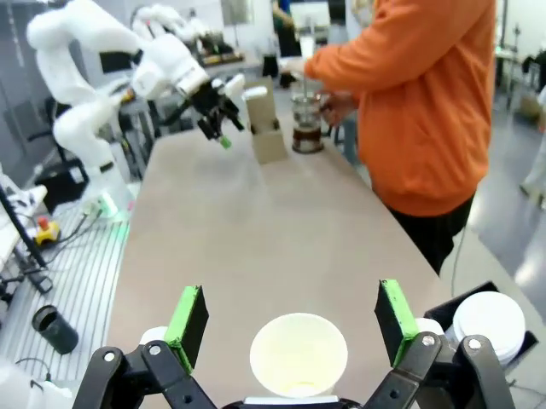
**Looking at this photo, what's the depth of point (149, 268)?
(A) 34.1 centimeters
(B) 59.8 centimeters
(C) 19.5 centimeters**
B

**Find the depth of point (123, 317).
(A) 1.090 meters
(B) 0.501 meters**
B

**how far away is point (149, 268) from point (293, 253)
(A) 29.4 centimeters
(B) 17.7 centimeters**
A

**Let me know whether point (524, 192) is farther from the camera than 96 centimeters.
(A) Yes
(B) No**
A

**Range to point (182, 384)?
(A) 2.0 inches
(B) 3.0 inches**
B

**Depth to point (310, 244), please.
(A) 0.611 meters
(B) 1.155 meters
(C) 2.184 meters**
A

